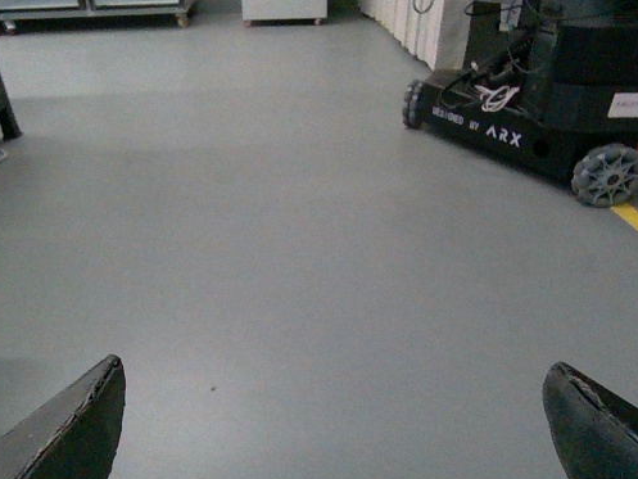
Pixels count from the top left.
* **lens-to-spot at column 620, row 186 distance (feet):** 4.1
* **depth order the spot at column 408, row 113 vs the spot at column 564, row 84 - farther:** spot at column 408, row 113
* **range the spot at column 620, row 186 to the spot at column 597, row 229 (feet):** 0.4
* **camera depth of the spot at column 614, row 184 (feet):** 4.1
